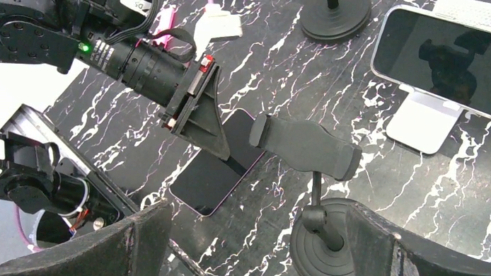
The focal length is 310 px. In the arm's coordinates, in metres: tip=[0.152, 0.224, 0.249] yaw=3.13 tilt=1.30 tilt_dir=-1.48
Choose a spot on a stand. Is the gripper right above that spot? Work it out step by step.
Stand: at (333, 18)
Going straight down, the gripper lands at: (328, 264)
Offset right in the picture ≈ 0.038 m
Offset up in the picture ≈ 0.361 m
Picture right, in the arm's axes = (cos(yaw), sin(yaw)) = (cos(3.13), sin(3.13)) = (-1.000, 0.012)
Picture up, in the arm's axes = (-sin(yaw), cos(yaw)) = (-0.012, -1.000)
Move = offset right × picture right + offset up × picture up = 0.038 × (-1.000, 0.012) + 0.361 × (-0.012, -1.000) = (-0.042, -0.361) m
Target = tip + move = (0.152, 0.224) + (-0.042, -0.361) = (0.110, -0.137) m
Distance to move = √((-0.042)² + (-0.361)²) = 0.363 m
Lined up (within 0.02 m)? 0.363 ≥ 0.02, so no
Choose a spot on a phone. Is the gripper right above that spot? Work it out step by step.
Phone: at (473, 65)
Going straight down, the gripper lands at: (328, 264)
Offset right in the picture ≈ 0.166 m
Offset up in the picture ≈ 0.168 m
Picture right, in the arm's axes = (cos(yaw), sin(yaw)) = (cos(3.13), sin(3.13)) = (-1.000, 0.012)
Picture up, in the arm's axes = (-sin(yaw), cos(yaw)) = (-0.012, -1.000)
Move = offset right × picture right + offset up × picture up = 0.166 × (-1.000, 0.012) + 0.168 × (-0.012, -1.000) = (-0.168, -0.166) m
Target = tip + move = (0.152, 0.224) + (-0.168, -0.166) = (-0.016, 0.058) m
Distance to move = √((-0.168)² + (-0.166)²) = 0.236 m
Lined up (within 0.02 m)? 0.236 ≥ 0.02, so no
